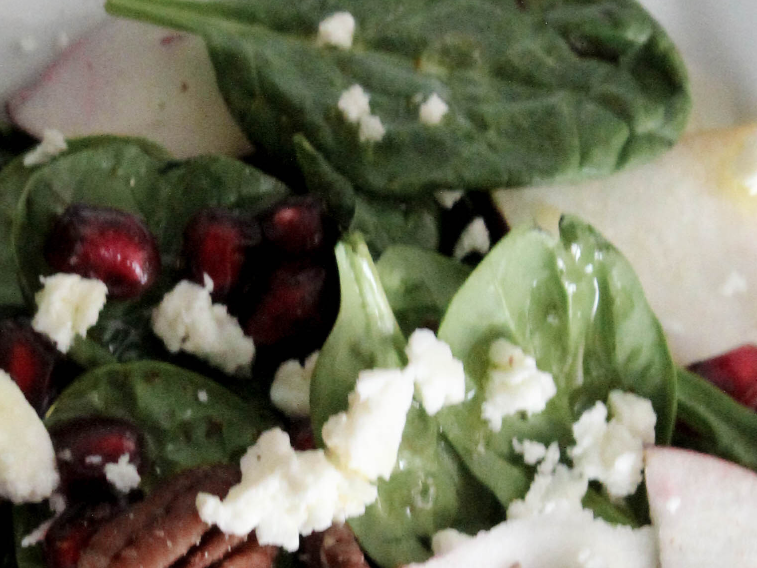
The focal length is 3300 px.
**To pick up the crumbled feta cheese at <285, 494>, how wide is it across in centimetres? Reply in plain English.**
I'd estimate 1.4 cm.

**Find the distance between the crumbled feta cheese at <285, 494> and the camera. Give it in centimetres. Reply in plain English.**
Approximately 35.9 cm.

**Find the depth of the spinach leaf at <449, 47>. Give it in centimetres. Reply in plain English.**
Its depth is about 39.6 cm.

